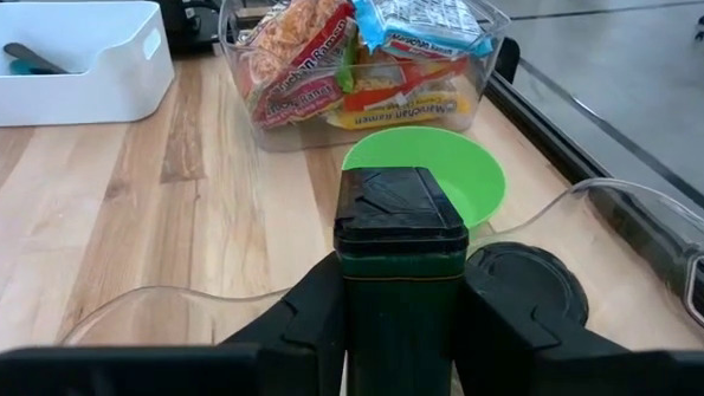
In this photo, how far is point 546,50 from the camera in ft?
8.803

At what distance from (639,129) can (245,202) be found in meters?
2.328

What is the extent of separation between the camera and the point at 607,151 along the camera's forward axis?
1.834 meters

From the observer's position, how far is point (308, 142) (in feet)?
1.256

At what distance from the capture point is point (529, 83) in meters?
2.338

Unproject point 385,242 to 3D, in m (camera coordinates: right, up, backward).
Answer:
(0.007, -0.010, -0.084)

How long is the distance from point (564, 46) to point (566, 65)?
12.87 inches

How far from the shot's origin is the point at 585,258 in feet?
0.911

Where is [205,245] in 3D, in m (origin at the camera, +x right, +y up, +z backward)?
(-0.110, -0.036, -0.292)

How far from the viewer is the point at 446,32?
324mm

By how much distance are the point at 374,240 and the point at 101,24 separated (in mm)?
521

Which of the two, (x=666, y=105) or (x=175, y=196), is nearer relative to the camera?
(x=175, y=196)

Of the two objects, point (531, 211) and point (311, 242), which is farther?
point (531, 211)

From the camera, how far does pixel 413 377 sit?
9.0 centimetres

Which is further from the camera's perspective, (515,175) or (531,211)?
(515,175)

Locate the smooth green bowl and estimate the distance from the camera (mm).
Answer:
(466, 177), 313 mm

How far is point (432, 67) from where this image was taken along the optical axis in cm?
34.3

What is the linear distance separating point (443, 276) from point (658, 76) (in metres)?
3.151
